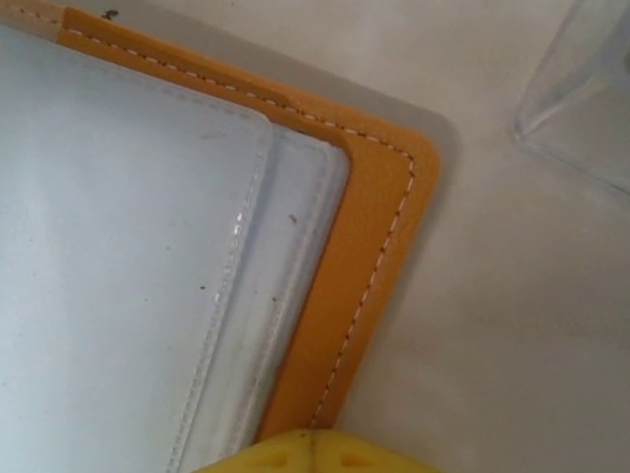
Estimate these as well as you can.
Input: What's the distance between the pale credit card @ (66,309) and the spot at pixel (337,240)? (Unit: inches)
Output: Just about 1.7 inches.
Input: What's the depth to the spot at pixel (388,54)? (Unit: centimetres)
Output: Approximately 8.5 centimetres.
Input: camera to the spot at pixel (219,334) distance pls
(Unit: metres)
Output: Roughly 0.085 metres from the viewpoint.
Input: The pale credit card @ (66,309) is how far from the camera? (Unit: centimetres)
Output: Estimated at 8.8 centimetres.
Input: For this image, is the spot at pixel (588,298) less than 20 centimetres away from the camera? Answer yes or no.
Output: yes
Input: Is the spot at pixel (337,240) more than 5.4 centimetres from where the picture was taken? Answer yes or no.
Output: yes
